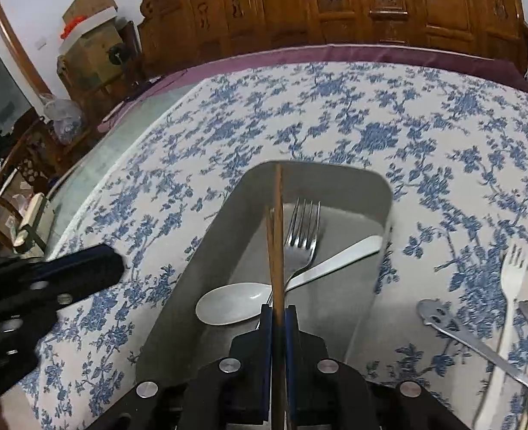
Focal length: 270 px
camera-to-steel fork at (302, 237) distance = 218 mm
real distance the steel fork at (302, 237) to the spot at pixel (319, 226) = 20 mm
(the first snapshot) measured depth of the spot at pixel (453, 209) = 196 mm
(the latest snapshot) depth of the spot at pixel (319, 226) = 224 mm
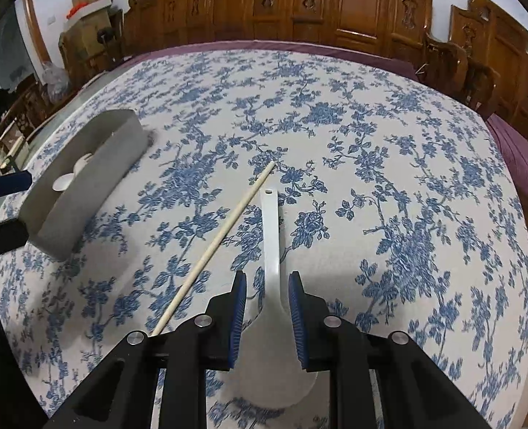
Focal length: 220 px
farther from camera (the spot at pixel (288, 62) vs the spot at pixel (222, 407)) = the spot at pixel (288, 62)
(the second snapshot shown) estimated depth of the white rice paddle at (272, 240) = 169 mm
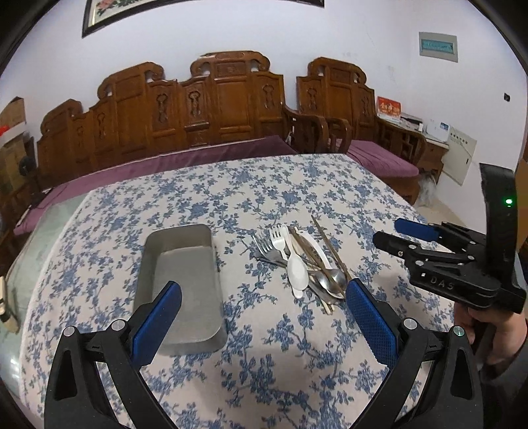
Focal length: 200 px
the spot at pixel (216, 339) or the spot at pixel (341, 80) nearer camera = the spot at pixel (216, 339)
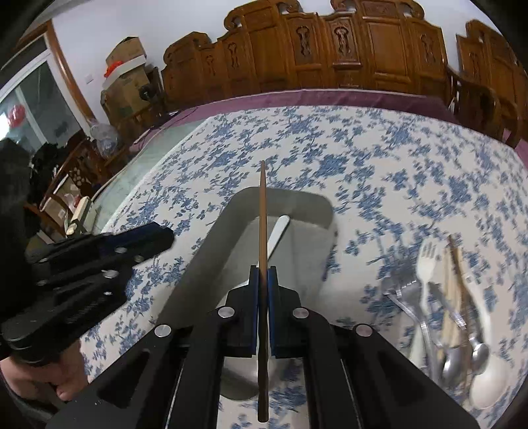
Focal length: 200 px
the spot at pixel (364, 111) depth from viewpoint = 412 mm
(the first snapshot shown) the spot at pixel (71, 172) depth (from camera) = 601 mm
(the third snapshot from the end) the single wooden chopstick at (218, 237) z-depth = 182 mm
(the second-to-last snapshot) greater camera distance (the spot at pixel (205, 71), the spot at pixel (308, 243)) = the spot at pixel (205, 71)
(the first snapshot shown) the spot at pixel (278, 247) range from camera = 137 mm
